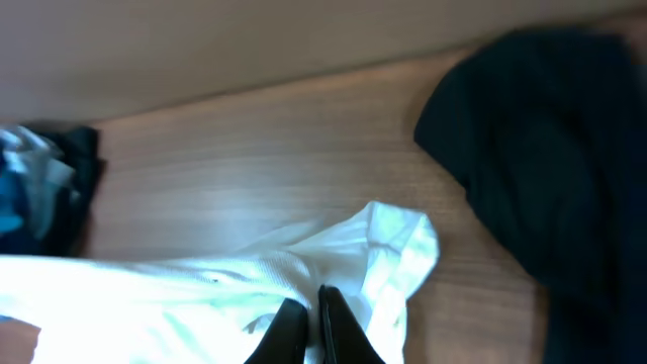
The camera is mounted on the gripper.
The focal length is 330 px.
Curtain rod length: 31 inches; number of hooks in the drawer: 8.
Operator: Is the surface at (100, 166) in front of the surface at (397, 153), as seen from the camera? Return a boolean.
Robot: False
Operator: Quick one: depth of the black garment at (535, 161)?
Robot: 25.8 cm
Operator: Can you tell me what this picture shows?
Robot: A black gripper is at a crumpled white cloth on a brown wooden surface, with dark fabric on the right and a dark and blue bundle on the left.
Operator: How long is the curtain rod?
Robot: 31 inches
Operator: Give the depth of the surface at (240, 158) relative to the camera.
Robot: 43.5 cm
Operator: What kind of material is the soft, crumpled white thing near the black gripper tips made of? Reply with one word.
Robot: Fabric
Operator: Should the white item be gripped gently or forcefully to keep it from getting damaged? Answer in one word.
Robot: Gently
